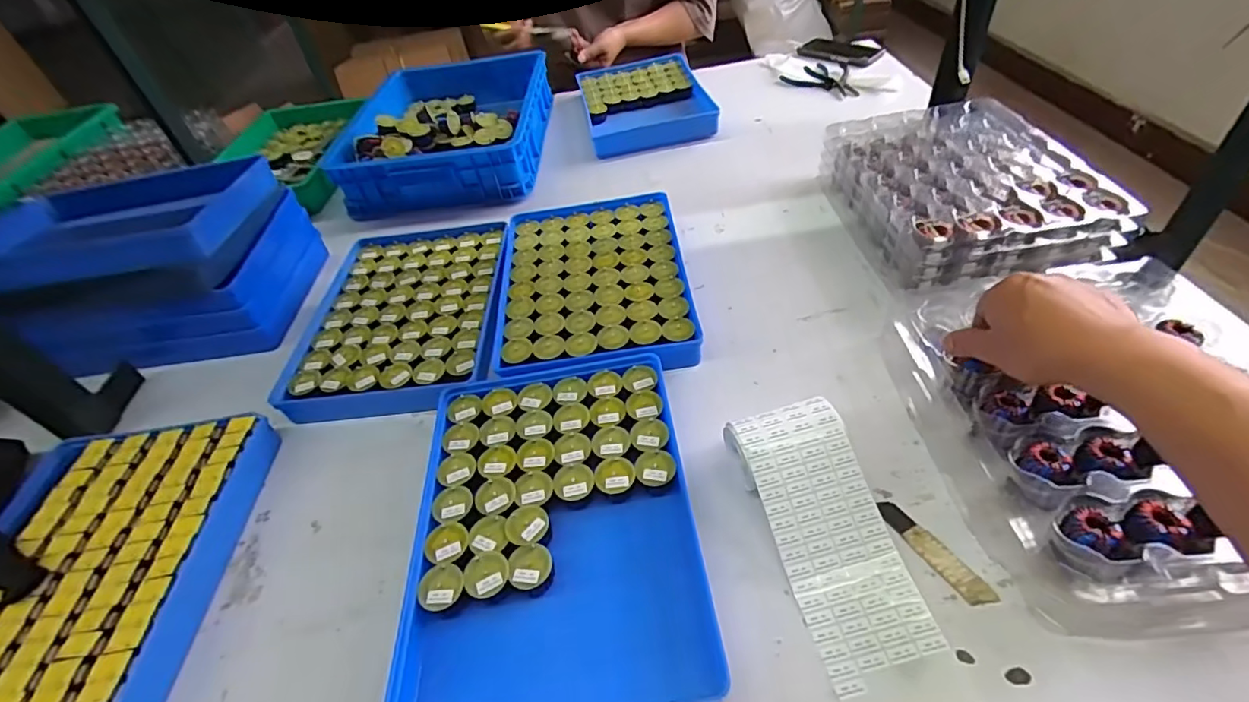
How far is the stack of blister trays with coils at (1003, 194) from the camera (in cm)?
70.5
